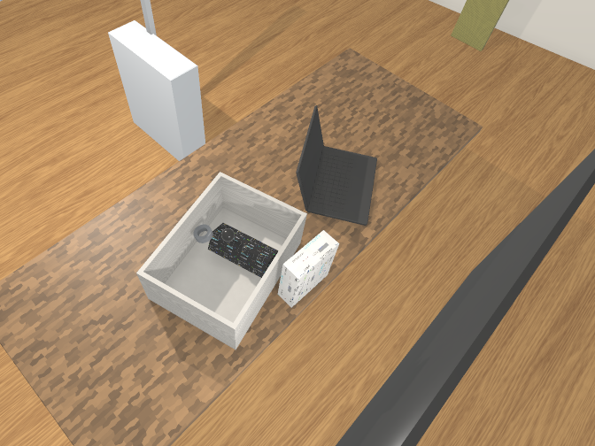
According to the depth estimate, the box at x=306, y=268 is 1.12 m from the camera.
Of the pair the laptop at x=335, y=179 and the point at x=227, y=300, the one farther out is the laptop at x=335, y=179.
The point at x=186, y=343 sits 1.17 m from the camera.
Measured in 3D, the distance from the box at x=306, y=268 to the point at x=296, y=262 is 0.03 m.
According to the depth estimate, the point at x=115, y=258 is 1.29 m from the camera.
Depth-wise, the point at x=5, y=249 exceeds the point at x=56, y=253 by 0.85 m.
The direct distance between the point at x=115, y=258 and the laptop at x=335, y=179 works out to 0.78 m.
